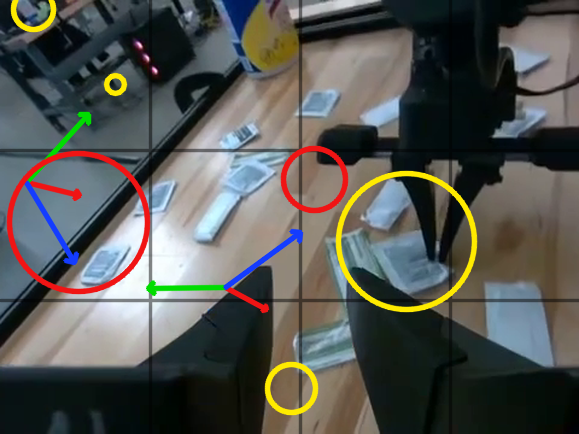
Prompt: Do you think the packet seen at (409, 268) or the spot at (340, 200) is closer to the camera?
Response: The packet seen at (409, 268)

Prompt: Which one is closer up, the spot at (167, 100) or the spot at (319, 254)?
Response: The spot at (319, 254)

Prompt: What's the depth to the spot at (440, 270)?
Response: 30.7 cm

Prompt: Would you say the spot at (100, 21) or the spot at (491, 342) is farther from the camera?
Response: The spot at (100, 21)

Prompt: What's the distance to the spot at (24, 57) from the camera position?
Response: 342.0 cm

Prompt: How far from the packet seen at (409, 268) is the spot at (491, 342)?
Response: 26.0 cm

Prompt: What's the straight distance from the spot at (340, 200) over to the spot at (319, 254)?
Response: 7.1 cm

